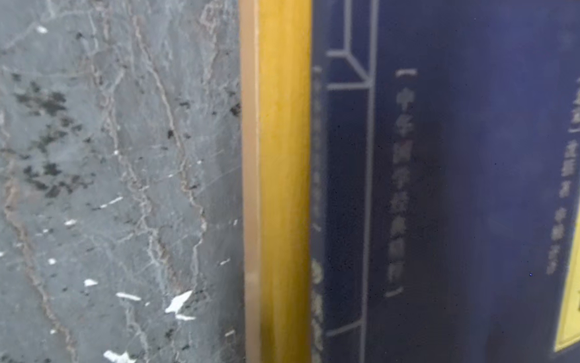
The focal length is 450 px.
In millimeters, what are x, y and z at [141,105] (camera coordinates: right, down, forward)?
(-43, -23, 148)

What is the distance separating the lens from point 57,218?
0.482 ft

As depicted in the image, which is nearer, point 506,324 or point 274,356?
point 506,324

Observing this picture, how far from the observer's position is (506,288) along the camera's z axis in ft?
0.386

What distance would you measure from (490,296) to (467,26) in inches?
2.72

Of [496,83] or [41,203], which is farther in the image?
[41,203]

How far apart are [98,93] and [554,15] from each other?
0.414ft

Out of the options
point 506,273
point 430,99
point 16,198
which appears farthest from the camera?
point 16,198

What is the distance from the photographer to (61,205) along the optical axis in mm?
147

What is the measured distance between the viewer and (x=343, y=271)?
0.092 meters

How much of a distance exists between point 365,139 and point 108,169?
0.307 feet

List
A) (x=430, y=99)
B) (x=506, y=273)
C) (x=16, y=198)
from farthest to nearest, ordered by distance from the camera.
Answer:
(x=16, y=198) > (x=506, y=273) > (x=430, y=99)

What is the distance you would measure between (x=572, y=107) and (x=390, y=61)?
0.205 feet

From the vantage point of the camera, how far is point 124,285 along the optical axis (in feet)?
0.533

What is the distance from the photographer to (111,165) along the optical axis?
0.489ft

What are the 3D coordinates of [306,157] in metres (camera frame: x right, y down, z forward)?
(0.006, -0.007, 0.137)

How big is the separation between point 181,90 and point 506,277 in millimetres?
113

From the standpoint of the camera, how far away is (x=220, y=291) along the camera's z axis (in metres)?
0.180

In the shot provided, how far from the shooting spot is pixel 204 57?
15.2 cm

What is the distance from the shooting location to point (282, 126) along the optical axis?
131 millimetres

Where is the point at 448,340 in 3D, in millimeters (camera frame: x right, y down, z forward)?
(42, 39, 112)

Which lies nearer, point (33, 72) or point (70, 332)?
point (33, 72)

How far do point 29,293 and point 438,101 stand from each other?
0.129 meters
